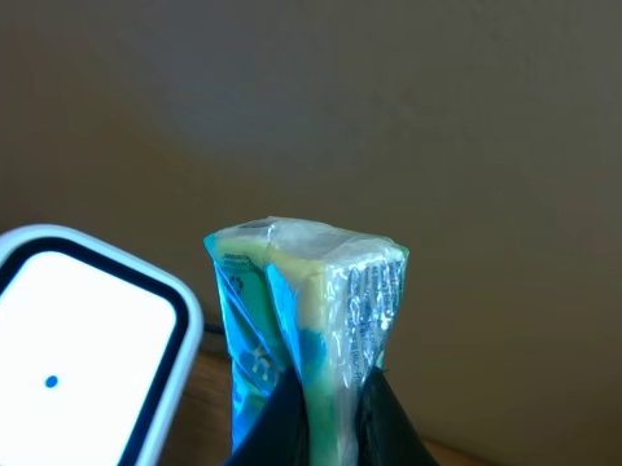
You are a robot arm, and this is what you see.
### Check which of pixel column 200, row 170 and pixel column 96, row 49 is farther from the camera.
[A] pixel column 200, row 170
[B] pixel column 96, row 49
[A] pixel column 200, row 170

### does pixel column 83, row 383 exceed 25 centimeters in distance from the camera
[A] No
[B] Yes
[A] No

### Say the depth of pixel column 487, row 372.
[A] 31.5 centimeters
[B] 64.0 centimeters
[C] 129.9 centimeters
[A] 31.5 centimeters

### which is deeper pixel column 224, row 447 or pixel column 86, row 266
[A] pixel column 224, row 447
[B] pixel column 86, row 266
[A] pixel column 224, row 447

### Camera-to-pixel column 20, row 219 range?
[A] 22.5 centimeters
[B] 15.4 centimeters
[A] 22.5 centimeters

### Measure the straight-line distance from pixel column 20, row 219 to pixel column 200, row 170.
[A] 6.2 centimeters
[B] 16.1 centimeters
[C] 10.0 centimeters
[C] 10.0 centimeters

